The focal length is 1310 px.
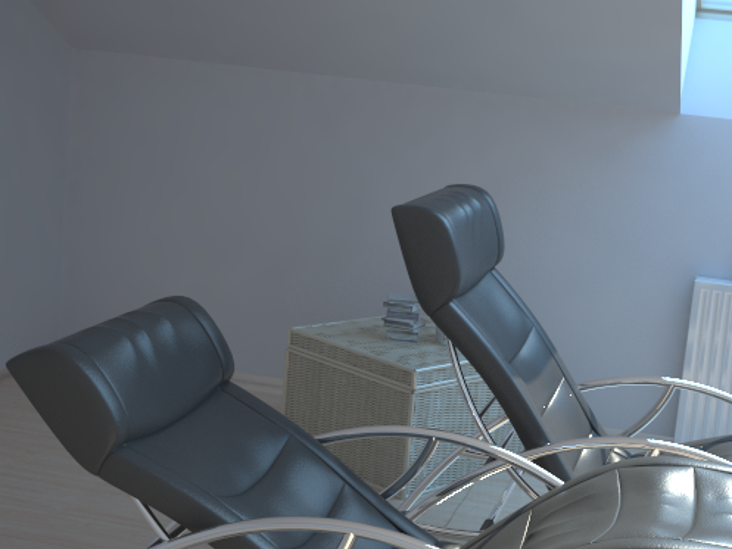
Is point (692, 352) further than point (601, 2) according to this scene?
Yes

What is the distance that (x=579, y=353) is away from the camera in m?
5.92

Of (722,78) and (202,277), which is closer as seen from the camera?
(722,78)

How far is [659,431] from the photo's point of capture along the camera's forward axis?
587 centimetres

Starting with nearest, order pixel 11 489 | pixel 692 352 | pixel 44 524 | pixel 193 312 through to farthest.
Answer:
pixel 193 312
pixel 44 524
pixel 11 489
pixel 692 352

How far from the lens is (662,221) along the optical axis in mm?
5717

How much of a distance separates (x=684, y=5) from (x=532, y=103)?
3.51ft

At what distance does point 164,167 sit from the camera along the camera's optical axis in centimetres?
636

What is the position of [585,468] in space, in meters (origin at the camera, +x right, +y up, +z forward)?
(0.70, -0.62, 4.10)

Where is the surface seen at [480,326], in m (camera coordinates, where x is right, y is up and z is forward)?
(0.35, -0.15, 3.90)

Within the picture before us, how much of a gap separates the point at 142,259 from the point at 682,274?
260 cm

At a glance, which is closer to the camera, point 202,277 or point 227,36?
point 227,36

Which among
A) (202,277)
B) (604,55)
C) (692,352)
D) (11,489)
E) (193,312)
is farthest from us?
(202,277)

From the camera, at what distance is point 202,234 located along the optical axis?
636cm

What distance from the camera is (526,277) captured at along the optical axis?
593cm

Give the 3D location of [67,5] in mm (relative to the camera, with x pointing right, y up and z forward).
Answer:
(-1312, 1191, 5961)

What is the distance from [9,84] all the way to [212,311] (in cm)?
138

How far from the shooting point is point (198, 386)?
3.52m

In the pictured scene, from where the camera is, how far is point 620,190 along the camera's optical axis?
575cm

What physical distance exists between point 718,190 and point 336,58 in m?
1.79

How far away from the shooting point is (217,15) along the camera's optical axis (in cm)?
572

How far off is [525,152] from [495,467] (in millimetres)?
2370

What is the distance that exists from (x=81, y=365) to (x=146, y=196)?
11.2ft
